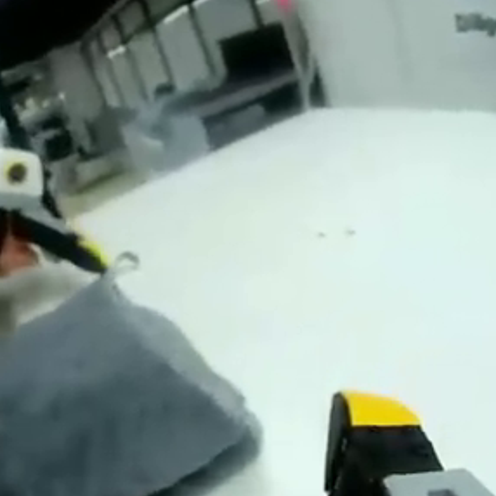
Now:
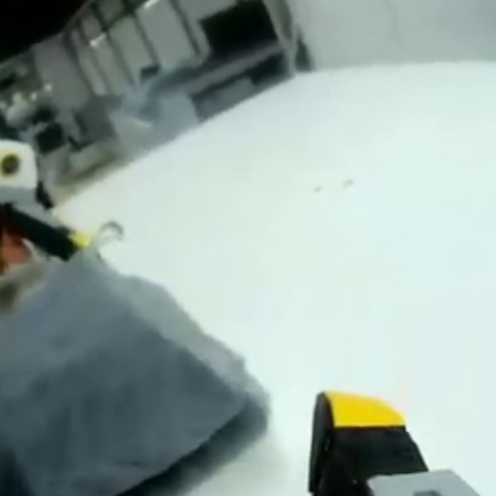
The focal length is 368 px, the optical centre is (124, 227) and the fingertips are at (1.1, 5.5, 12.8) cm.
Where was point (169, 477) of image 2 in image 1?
[169, 494]
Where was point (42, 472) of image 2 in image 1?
[54, 482]
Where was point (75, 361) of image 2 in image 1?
[89, 386]
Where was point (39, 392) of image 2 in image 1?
[55, 412]
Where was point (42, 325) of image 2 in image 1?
[61, 348]
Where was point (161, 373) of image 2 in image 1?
[171, 402]
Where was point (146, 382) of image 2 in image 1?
[157, 409]
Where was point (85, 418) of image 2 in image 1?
[100, 437]
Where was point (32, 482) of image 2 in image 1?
[44, 491]
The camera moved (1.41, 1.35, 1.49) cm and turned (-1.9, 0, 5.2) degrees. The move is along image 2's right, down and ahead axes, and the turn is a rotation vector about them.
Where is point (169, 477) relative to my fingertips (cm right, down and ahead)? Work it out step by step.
Match in image 1: (169, 494)
Lens distortion: too large to triangulate
Depth: about 15.3 cm
Right of the camera: about 2.2 cm
Down from the camera: about 12.6 cm
From the fingertips = (right, down, depth) - fingertips = (2.2, 12.6, 15.3) - (1.1, 5.5, 12.8) = (1.1, 7.1, 2.5) cm
Would the fingertips close on that exact spot? no
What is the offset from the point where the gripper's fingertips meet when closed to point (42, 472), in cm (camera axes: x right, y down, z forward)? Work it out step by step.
Match in image 1: (54, 482)
Lens distortion: too large to triangulate
Depth: about 13.7 cm
Right of the camera: about -3.7 cm
Down from the camera: about 11.1 cm
From the fingertips = (right, down, depth) - fingertips = (-3.7, 11.1, 13.7) - (1.1, 5.5, 12.8) = (-4.8, 5.6, 0.9) cm
Would the fingertips close on that exact spot? no
